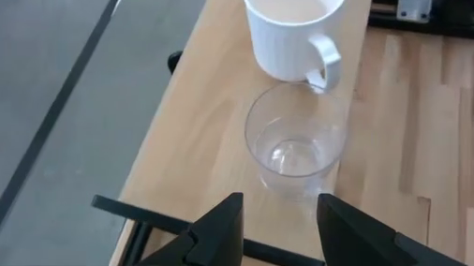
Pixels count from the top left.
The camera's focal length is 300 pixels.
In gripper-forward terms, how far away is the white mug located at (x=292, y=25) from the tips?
Roughly 15.6 centimetres.
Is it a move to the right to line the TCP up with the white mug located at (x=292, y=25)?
Yes.
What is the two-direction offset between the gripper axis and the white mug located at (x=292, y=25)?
Right 1.9 centimetres, then up 6.8 centimetres.
